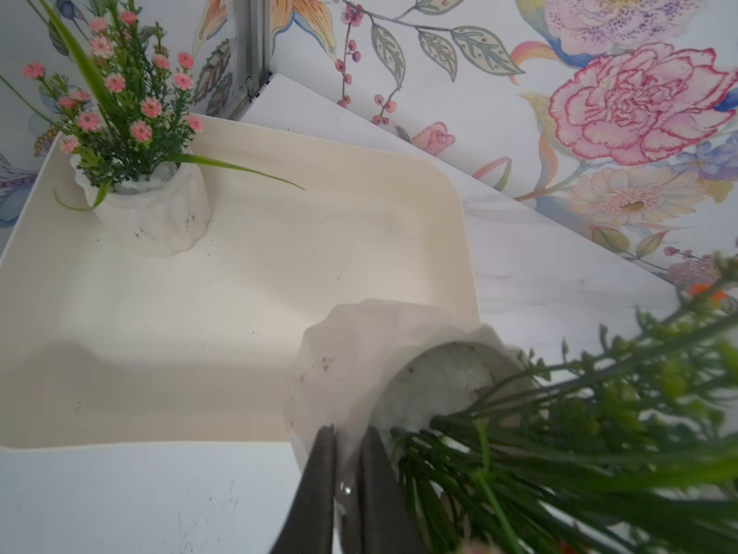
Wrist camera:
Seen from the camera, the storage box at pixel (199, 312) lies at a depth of 11.1 in.
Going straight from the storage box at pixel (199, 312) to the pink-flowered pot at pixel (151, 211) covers 3.7 in.
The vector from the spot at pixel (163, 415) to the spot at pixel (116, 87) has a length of 8.9 in.
